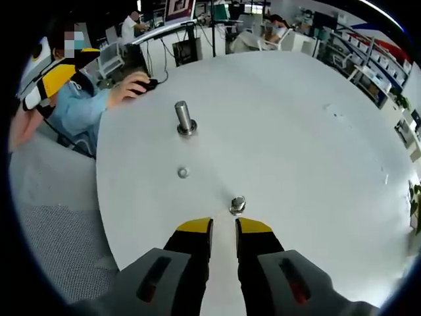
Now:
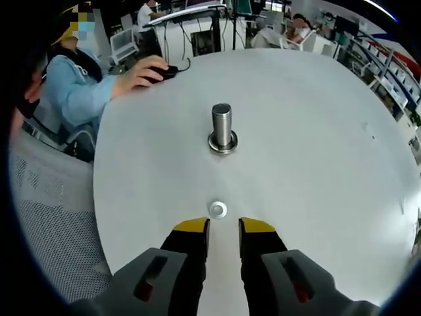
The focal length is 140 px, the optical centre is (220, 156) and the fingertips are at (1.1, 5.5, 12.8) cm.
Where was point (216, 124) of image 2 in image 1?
[179, 115]
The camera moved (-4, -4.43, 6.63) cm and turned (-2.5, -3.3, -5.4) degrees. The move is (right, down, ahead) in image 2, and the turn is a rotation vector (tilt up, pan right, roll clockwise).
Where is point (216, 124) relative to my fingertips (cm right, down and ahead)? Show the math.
Same point in image 1: (179, 115)
Lens distortion: too large to triangulate
Estimated depth ≈ 13.6 cm
Right of the camera = (x − centre x) × depth ÷ focal length = (216 − 220) × 13.6 ÷ 140 = -0.4 cm
Down from the camera = (y − centre y) × depth ÷ focal length = (124 − 156) × 13.6 ÷ 140 = -3.1 cm
From the fingertips = (right, down, depth) − fingertips = (-0.4, -3.1, 13.6) − (1.1, 5.5, 12.8) = (-1.5, -8.6, 0.8) cm
Would the fingertips close on that exact spot? no
